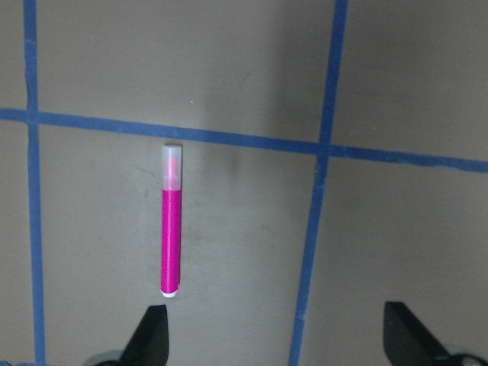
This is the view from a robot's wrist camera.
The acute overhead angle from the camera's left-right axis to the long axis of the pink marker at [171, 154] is 86°.
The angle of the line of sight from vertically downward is 13°.
